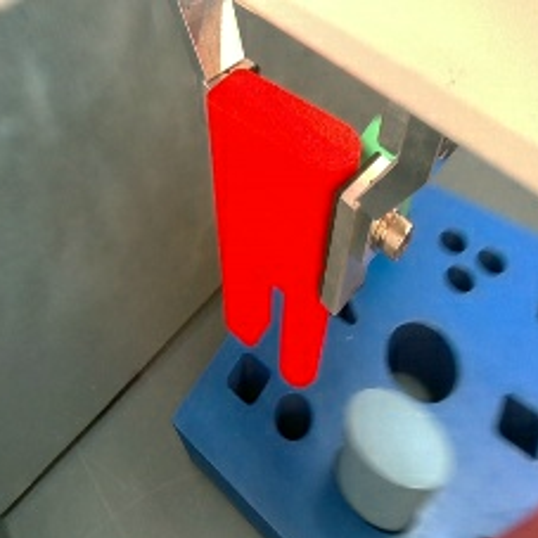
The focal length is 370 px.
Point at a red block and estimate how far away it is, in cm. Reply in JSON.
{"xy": [280, 162], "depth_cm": 11.1}
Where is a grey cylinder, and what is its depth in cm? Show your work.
Location: (394, 453)
Endpoints: (347, 496), (426, 411)
Apparent span = sqrt((426 - 347)^2 + (496 - 411)^2) = 116 px
Physical span: about 5.1 cm
Distance from the camera = focal length * physical span / apparent span = 370 * 5.1 / 116 = 16.3 cm
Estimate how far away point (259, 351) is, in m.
0.236
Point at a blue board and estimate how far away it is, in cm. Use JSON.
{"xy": [475, 314], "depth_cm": 23.5}
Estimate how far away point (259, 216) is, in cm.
13.0
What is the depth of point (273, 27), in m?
0.341
